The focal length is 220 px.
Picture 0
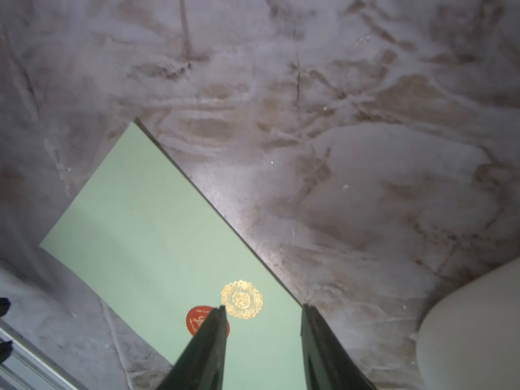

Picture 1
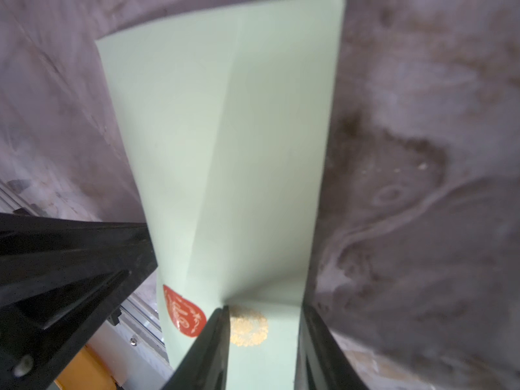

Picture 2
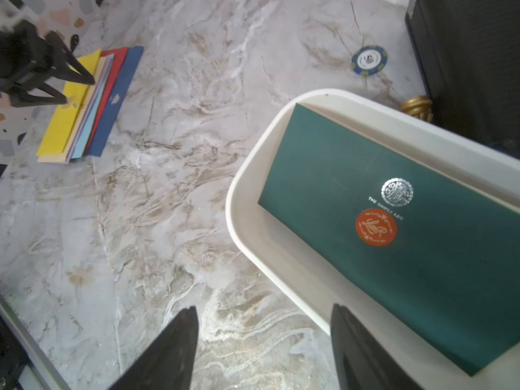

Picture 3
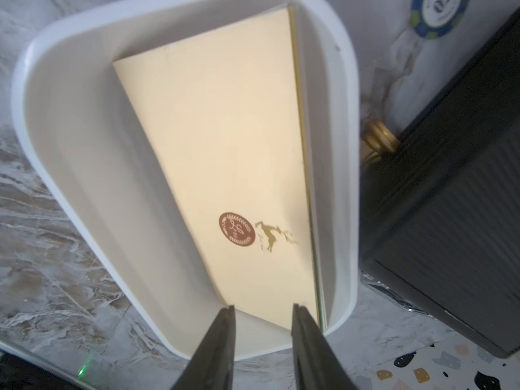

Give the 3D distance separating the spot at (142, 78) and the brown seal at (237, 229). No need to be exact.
The estimated distance from the brown seal at (237, 229) to the spot at (142, 78) is 105 millimeters.

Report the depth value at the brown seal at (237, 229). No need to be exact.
The distance from the camera to the brown seal at (237, 229) is 159 millimeters.

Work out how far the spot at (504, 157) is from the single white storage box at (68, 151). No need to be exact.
The 3D distance between the spot at (504, 157) and the single white storage box at (68, 151) comes to 255 millimeters.

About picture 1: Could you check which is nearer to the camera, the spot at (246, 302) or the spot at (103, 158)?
Between the spot at (103, 158) and the spot at (246, 302), the nearer to the camera turns out to be the spot at (246, 302).

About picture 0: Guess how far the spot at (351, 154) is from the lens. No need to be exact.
Along the camera's viewing axis, the spot at (351, 154) is 102 millimeters out.

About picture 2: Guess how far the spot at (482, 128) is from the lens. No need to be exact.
The range from the camera to the spot at (482, 128) is 157 millimeters.

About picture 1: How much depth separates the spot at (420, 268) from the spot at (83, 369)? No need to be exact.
Behind the spot at (420, 268), at a greater camera distance, sits the spot at (83, 369), by 439 millimeters.

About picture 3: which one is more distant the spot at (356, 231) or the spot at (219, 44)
From the camera's viewpoint, the farther of the spot at (356, 231) and the spot at (219, 44) is the spot at (356, 231).

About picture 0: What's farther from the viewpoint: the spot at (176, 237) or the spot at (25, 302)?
Out of the spot at (176, 237) and the spot at (25, 302), the one further from the camera is the spot at (25, 302).

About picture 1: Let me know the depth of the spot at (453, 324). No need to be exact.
Along the camera's viewing axis, the spot at (453, 324) is 66 millimeters out.

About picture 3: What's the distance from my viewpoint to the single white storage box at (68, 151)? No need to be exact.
From the lens, the single white storage box at (68, 151) is about 119 millimeters away.

